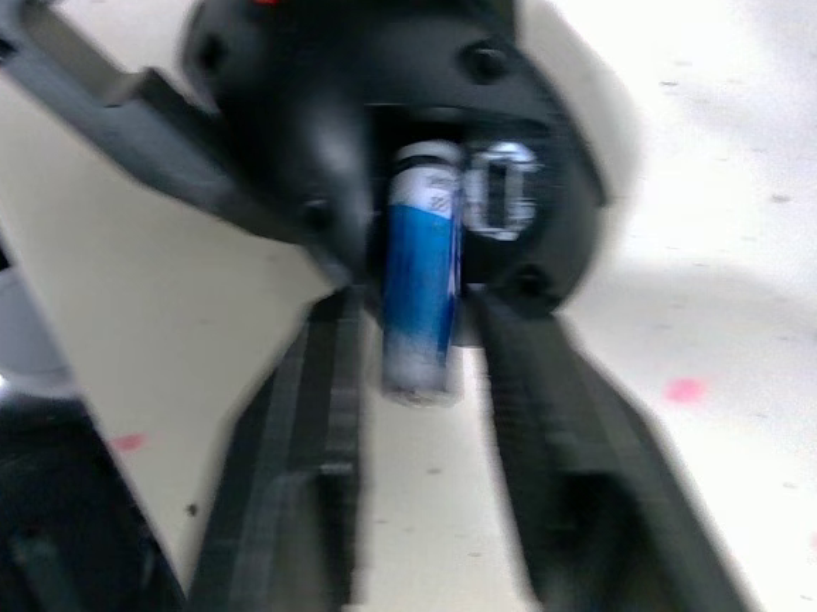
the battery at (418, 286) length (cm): 4.0
